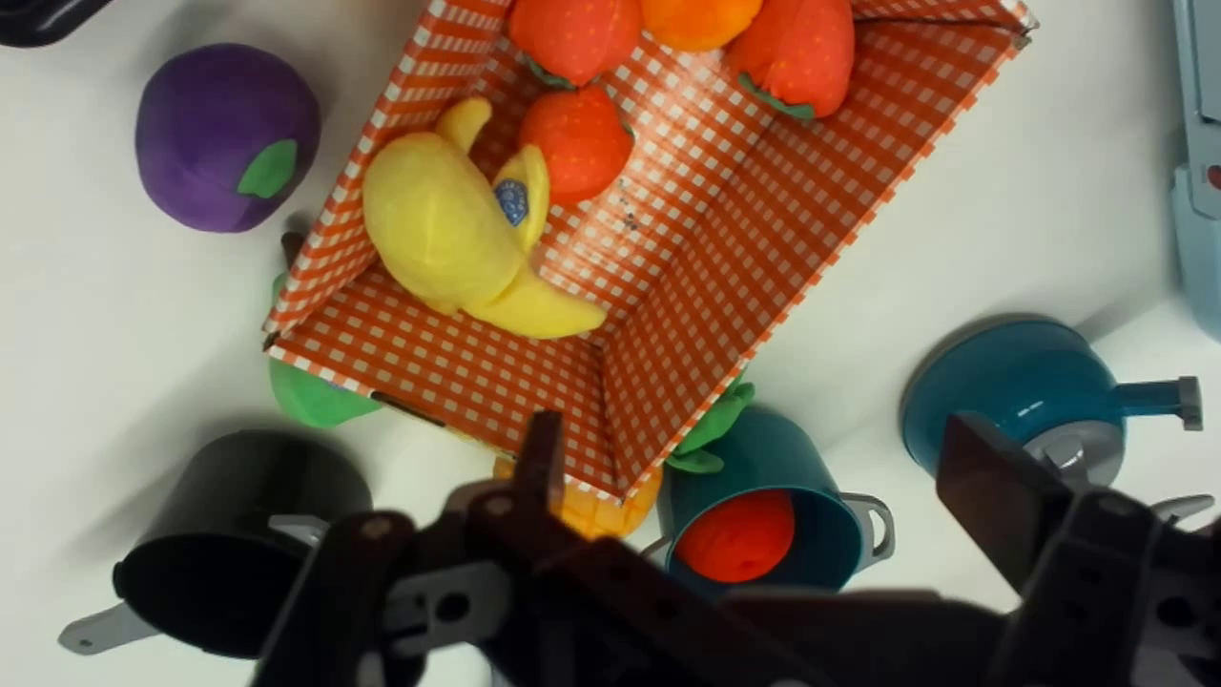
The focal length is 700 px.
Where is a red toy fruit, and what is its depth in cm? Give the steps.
Position in the image: (735, 542)
Opposite edges: (685, 563), (794, 518)
Span in the image = √((794 − 685)² + (563 − 518)²) = 118 px
Actual span ≈ 6.9 cm
Depth = focal length × actual span / span in the image = 700 × 6.9 / 118 = 40.9 cm
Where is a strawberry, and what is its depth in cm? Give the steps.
Position in the image: (578, 34)
Opposite edges: (515, 43), (637, 43)
Span in the image = 637 − 515 = 122 px
Actual span ≈ 5.0 cm
Depth = focal length × actual span / span in the image = 700 × 5.0 / 122 = 28.7 cm
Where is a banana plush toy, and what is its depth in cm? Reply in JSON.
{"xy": [455, 227], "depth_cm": 25.2}
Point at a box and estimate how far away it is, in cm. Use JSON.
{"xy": [748, 192], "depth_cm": 34.5}
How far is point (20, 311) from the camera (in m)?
0.368
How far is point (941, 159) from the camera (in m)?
0.374
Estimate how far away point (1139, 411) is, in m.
0.397
